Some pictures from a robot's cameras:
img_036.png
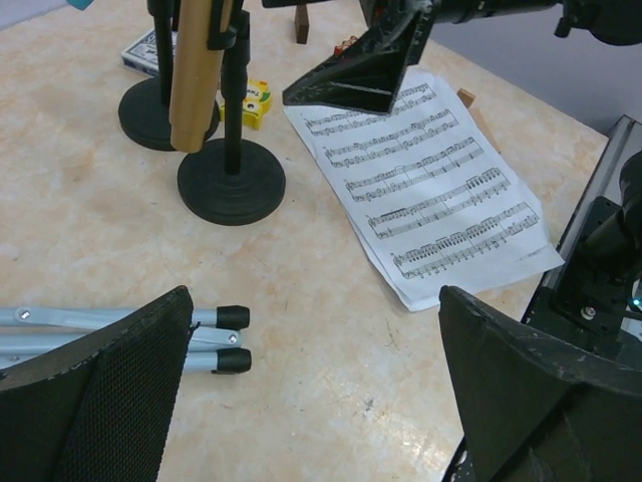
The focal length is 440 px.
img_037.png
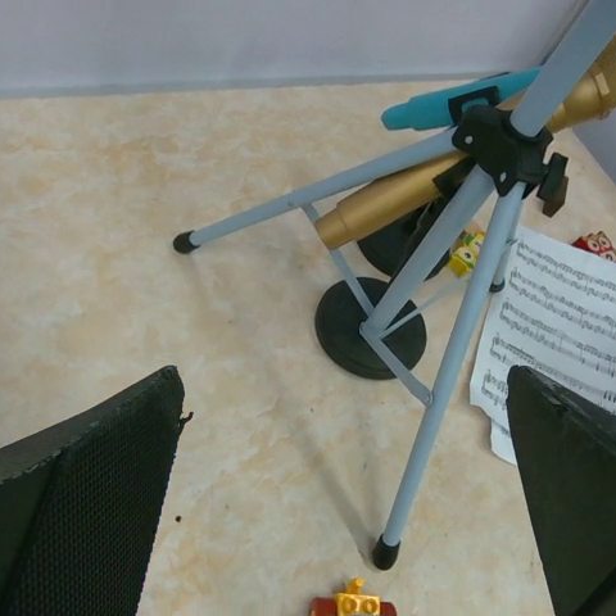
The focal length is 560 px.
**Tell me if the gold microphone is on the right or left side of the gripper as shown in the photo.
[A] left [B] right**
[B]

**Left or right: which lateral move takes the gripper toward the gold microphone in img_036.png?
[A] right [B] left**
[B]

